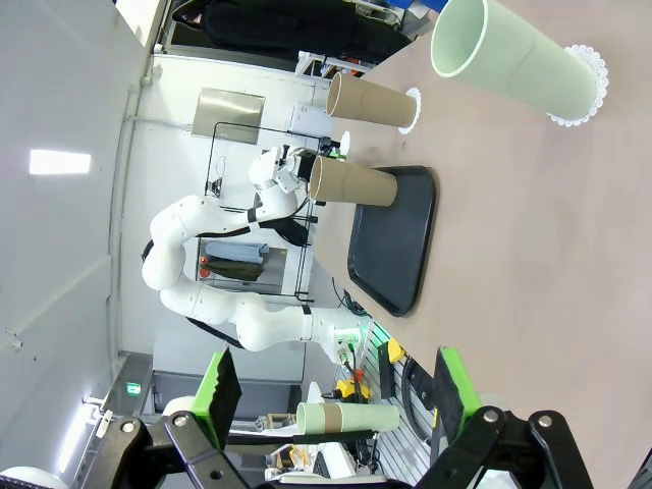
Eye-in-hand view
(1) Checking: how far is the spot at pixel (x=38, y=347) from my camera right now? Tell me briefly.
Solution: Measured from the camera, the spot at pixel (x=38, y=347) is 214.2cm away.
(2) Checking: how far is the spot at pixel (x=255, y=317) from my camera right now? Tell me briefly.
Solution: Measured from the camera, the spot at pixel (x=255, y=317) is 103.8cm away.
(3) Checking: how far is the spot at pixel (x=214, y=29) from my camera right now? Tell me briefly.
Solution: Measured from the camera, the spot at pixel (x=214, y=29) is 204.5cm away.
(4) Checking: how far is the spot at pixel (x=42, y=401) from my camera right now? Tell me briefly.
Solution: Measured from the camera, the spot at pixel (x=42, y=401) is 216.9cm away.
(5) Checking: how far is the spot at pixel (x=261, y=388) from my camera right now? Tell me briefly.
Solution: Measured from the camera, the spot at pixel (x=261, y=388) is 462.8cm away.
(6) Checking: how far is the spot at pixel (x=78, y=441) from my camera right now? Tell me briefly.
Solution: Measured from the camera, the spot at pixel (x=78, y=441) is 281.6cm away.
